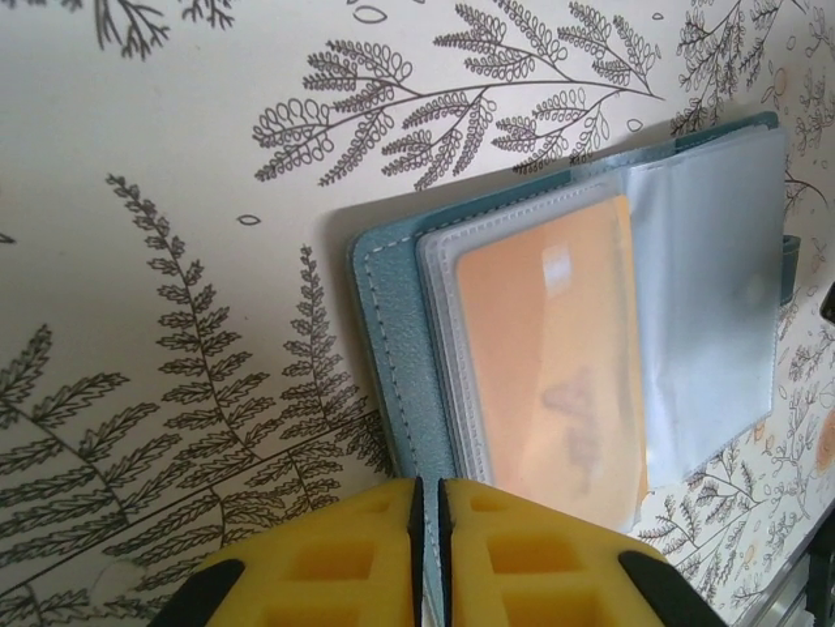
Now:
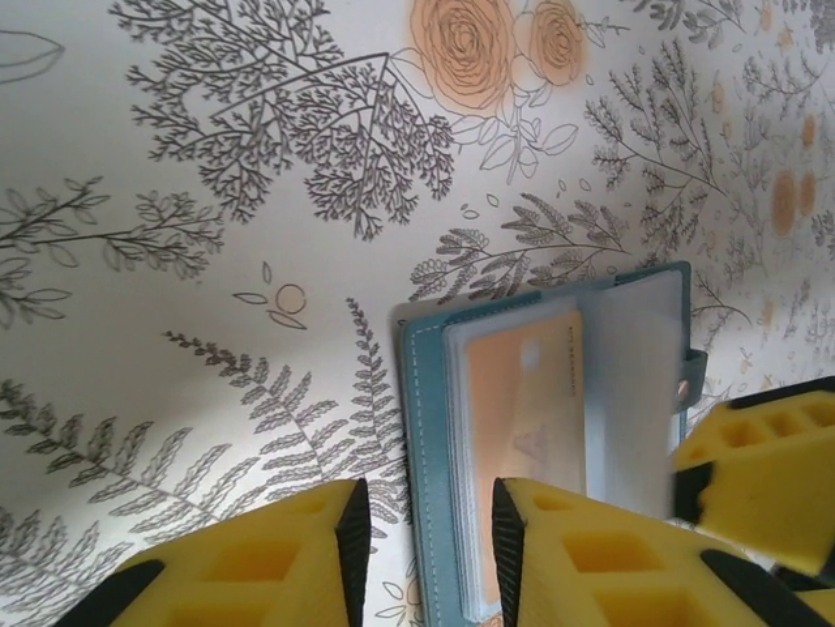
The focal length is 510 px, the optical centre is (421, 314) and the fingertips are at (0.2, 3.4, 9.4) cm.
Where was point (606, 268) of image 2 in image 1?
[625, 122]
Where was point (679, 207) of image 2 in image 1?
[736, 26]
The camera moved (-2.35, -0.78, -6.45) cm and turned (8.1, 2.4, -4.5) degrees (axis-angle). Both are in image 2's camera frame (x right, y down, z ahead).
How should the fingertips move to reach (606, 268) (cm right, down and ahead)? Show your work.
In image 1: (625, 122)
Lens distortion: small
With the camera's turn undone = (625, 122) rotated by (-8.1, -2.4, 4.5) degrees = (604, 218)
Parallax in y = 218 - 268 = -50 px
Pixels from centre = 218 - 314 = -96 px
Depth = (focal length · move down - pixels from centre · move ahead) / parallax = (510 · (-0.78) - (-96) · (-6.45)) / (-50) = (-397.8 - 619.2) / (-50) = -1017 / (-50) = 20.3 cm
Right of the camera = (x - centre x) · depth / focal length = (606 - 421) · 20.3 / 510 = 7.4 cm
Down from the camera = (y - centre y) · depth / focal length = (268 - 314) · 20.3 / 510 = -1.8 cm
From the fingertips = (right, down, depth) - fingertips = (7.4, -1.8, 20.3) - (0.2, 3.4, 9.4) = (7.2, -5.2, 10.9) cm
Between the fingers? no
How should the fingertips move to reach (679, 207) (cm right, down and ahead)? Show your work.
In image 1: (736, 26)
Lens distortion: small
With the camera's turn undone = (736, 26) rotated by (-8.1, -2.4, 4.5) degrees = (706, 142)
Parallax in y = 142 - 207 = -65 px
Pixels from centre = 142 - 314 = -172 px
Depth = (focal length · move down - pixels from centre · move ahead) / parallax = (510 · (-0.78) - (-172) · (-6.45)) / (-65) = (-397.8 - 1109.4) / (-65) = -1507.2 / (-65) = 23.2 cm
Right of the camera = (x - centre x) · depth / focal length = (679 - 421) · 23.2 / 510 = 11.7 cm
Down from the camera = (y - centre y) · depth / focal length = (207 - 314) · 23.2 / 510 = -4.9 cm
From the fingertips = (right, down, depth) - fingertips = (11.7, -4.9, 23.2) - (0.2, 3.4, 9.4) = (11.5, -8.3, 13.8) cm
Between the fingers? no
